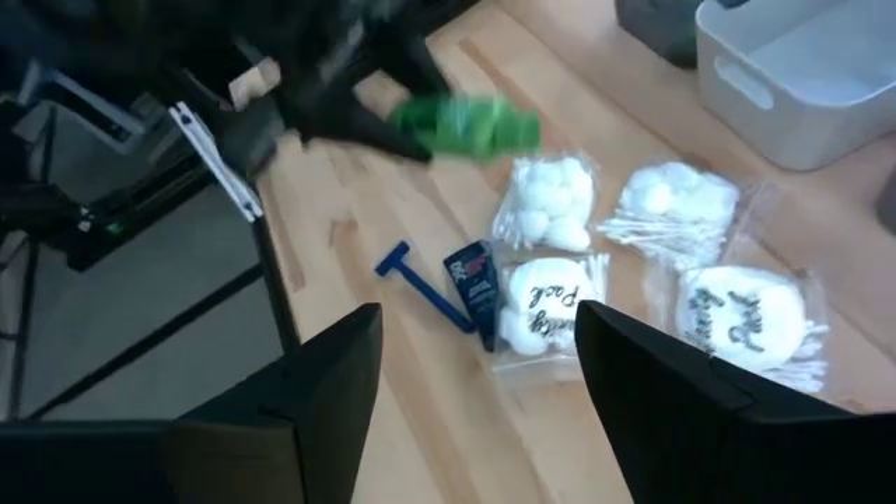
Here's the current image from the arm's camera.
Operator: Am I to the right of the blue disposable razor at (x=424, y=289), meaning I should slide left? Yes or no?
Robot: yes
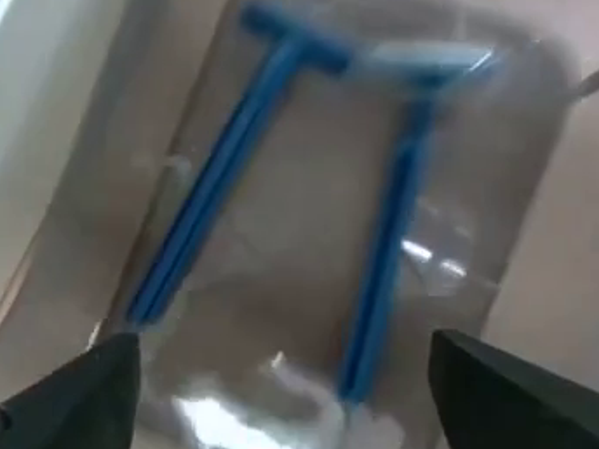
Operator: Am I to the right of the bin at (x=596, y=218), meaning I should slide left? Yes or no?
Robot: no
